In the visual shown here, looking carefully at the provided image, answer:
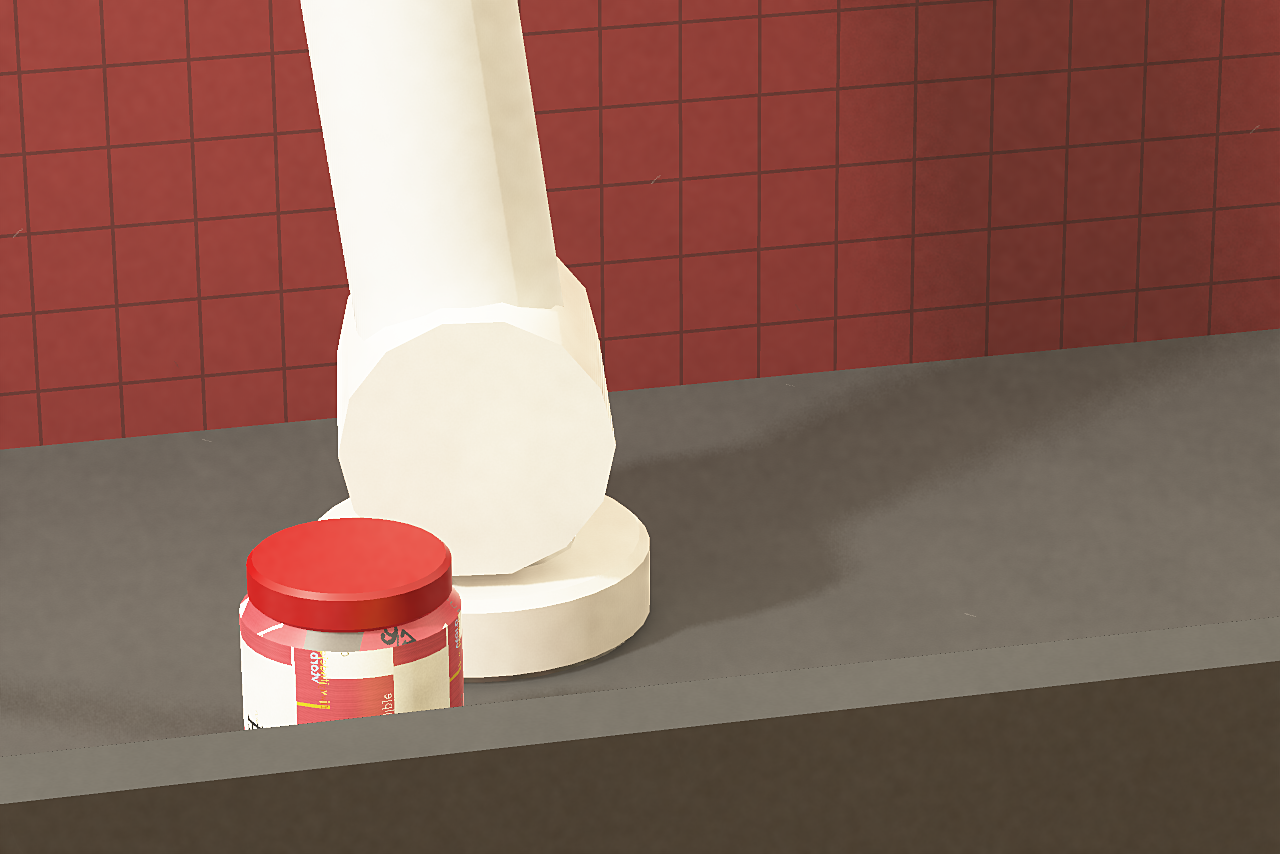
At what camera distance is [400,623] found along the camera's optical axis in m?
1.575

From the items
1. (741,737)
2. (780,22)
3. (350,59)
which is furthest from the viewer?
(780,22)

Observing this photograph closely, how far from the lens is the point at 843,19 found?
1.996 meters

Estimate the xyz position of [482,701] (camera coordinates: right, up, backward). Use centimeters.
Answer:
(-6.1, -10.6, -172.4)

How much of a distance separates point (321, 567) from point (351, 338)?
0.192 meters

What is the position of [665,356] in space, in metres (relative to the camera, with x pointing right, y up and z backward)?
(0.012, 0.032, -2.033)

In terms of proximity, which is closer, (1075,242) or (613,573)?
(613,573)

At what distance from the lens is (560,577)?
174.7 cm

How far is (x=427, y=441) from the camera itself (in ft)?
5.614

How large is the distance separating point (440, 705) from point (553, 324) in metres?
0.190

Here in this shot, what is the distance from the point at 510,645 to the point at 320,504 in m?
0.205

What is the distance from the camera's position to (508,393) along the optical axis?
5.598 feet

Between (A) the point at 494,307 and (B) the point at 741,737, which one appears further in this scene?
(A) the point at 494,307

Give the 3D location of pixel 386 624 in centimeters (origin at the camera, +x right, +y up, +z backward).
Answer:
(-8.9, -6.9, -157.2)

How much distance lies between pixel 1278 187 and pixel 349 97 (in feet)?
1.851

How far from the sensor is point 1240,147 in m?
2.066

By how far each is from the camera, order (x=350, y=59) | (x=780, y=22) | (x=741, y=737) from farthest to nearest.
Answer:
1. (x=780, y=22)
2. (x=350, y=59)
3. (x=741, y=737)

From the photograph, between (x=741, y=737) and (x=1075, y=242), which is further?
(x=1075, y=242)

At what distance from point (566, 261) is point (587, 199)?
0.030 meters

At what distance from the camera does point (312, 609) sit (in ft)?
5.144

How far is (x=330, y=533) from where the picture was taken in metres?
1.617

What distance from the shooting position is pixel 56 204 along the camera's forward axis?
1938mm

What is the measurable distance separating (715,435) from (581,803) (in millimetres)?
1137
